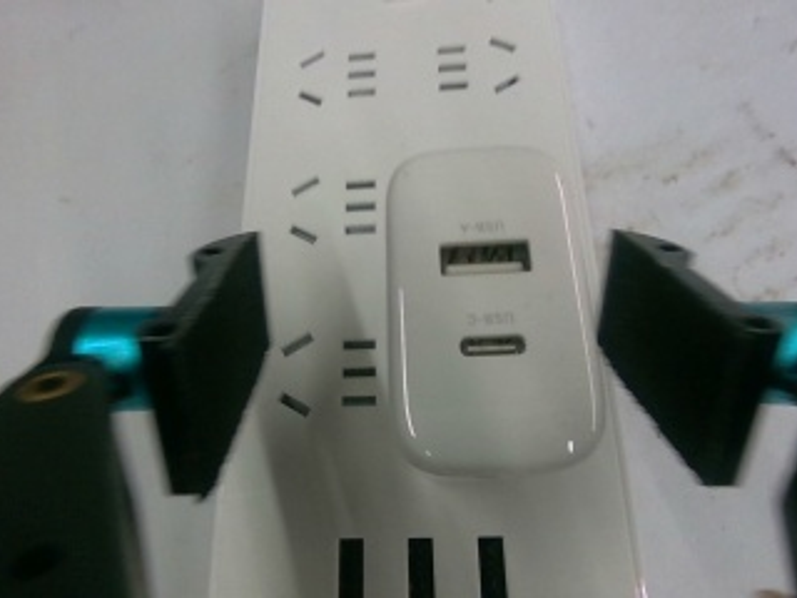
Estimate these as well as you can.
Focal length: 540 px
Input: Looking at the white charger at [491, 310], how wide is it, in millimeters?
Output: 43 millimeters.
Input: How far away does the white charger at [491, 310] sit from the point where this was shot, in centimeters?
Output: 12 centimeters.
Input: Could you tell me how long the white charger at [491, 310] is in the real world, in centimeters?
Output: 8 centimeters.
